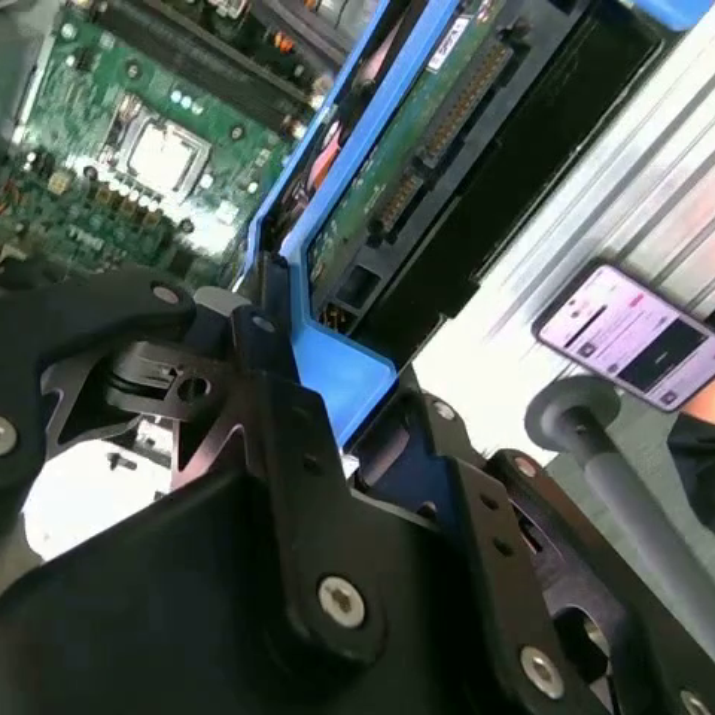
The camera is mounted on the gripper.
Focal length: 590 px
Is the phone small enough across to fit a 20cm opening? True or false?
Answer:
true
